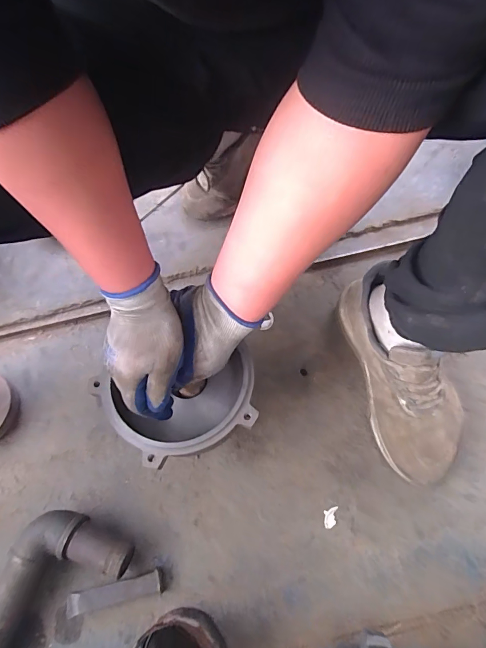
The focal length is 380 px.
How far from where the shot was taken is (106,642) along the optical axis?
452 mm

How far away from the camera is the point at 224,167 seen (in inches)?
24.64

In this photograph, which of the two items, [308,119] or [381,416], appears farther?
[381,416]

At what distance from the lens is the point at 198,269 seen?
681 millimetres

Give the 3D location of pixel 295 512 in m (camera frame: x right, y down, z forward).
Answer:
(0.071, 0.256, 0.507)

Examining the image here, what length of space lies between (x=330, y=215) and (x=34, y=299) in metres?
0.56

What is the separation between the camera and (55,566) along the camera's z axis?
1.582ft

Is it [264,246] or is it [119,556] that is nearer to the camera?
[264,246]

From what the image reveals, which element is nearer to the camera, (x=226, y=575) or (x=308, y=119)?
(x=308, y=119)

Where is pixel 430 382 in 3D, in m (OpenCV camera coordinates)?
(0.240, 0.075, 0.492)

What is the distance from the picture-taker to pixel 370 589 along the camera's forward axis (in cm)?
46.3

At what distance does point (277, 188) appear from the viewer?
31.2 centimetres

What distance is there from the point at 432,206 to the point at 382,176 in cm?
49.1

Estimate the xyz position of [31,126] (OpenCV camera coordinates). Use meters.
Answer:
(-0.146, -0.136, 0.271)

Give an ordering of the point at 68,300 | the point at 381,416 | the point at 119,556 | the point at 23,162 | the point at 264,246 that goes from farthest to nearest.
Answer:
the point at 68,300
the point at 381,416
the point at 119,556
the point at 264,246
the point at 23,162

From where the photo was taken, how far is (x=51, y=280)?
0.68 meters

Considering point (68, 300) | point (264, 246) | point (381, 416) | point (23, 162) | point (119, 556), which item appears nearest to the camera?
point (23, 162)

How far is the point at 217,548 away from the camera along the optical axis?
49.5cm

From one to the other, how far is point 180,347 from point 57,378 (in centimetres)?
33.0

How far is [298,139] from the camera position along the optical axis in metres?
0.29

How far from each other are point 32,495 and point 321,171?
1.864 feet

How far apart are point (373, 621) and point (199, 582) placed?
0.22 metres

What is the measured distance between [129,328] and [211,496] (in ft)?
0.93
